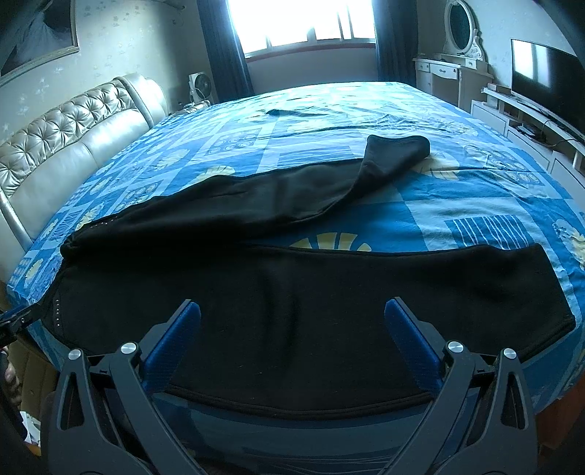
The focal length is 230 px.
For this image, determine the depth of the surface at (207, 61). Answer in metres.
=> roughly 2.090 metres
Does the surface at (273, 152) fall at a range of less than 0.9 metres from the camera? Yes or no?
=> yes
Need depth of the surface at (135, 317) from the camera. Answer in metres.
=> roughly 0.199 metres
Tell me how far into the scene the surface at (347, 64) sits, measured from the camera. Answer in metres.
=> roughly 2.175 metres
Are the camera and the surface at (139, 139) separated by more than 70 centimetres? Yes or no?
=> yes
